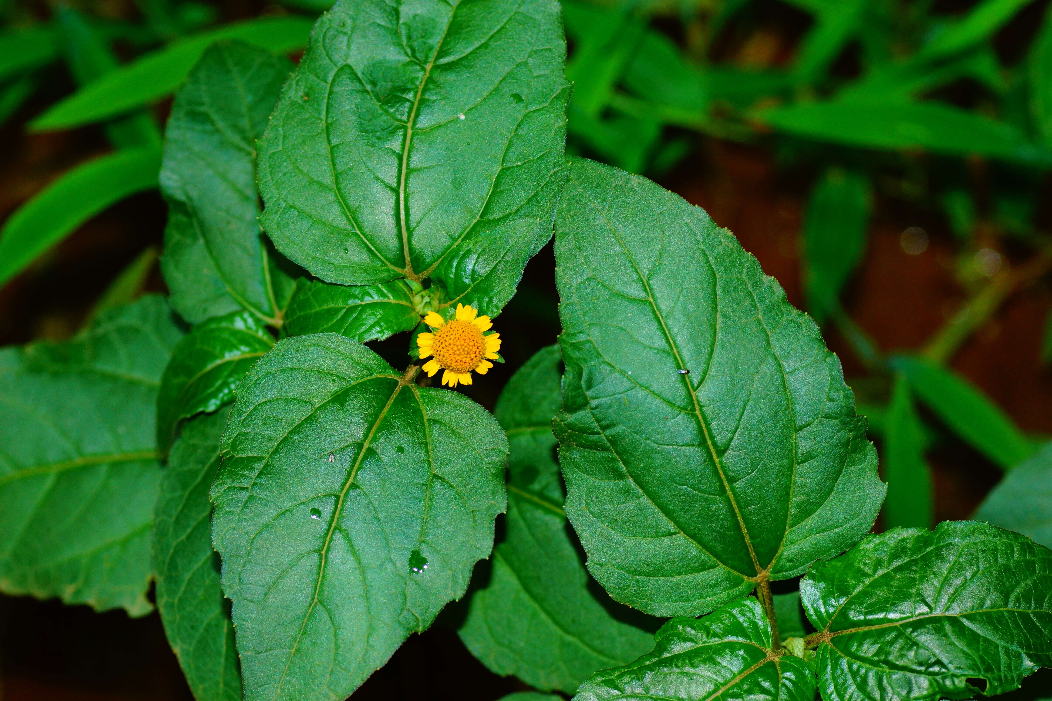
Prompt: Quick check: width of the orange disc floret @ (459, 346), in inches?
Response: 0.6 inches.

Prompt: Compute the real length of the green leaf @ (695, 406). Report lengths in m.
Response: 0.078 metres.

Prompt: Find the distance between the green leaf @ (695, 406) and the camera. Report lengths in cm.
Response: 17.5 centimetres.

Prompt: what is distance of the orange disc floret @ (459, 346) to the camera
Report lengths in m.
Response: 0.180 metres.

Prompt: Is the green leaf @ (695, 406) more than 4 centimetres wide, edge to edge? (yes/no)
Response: Yes.

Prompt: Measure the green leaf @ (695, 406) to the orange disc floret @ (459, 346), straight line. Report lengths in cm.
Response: 4.3 centimetres.

